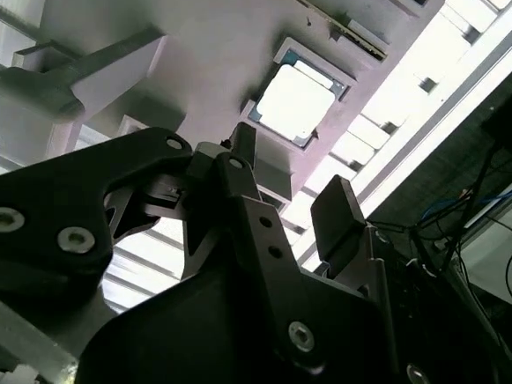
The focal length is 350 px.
- I'm about to grab the cpu. How wide is it?
- 4.3 centimeters
